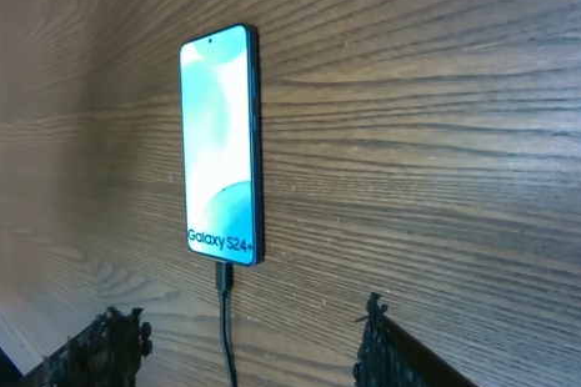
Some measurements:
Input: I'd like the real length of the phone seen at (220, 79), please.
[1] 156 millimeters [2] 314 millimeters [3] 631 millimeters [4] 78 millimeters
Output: [1] 156 millimeters
